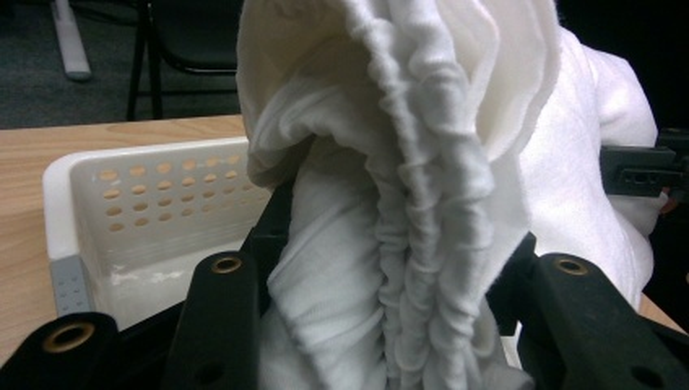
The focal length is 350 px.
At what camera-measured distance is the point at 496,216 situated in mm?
64

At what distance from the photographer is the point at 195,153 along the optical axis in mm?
227

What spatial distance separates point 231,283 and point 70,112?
136.5cm

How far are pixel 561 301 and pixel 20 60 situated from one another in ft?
5.470

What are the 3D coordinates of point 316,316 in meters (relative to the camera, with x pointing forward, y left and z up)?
(0.070, 0.006, -0.024)

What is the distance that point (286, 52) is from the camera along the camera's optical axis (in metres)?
0.078

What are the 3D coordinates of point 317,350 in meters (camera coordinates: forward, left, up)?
(0.069, 0.005, -0.030)

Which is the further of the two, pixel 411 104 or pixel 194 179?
pixel 194 179

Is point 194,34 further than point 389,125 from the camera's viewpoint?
Yes

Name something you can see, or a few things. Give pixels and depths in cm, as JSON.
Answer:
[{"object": "basket wall", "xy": [122, 203], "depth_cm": 22.1}]

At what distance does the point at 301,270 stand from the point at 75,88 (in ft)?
4.842

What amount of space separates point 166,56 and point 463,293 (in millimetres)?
865

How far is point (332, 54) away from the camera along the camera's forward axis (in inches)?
2.85

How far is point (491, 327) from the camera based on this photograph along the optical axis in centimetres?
6.8

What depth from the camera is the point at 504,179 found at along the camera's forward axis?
6.4cm

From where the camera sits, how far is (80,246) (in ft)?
0.527

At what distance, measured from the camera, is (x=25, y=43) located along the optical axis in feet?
4.110

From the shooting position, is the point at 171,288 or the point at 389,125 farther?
the point at 171,288
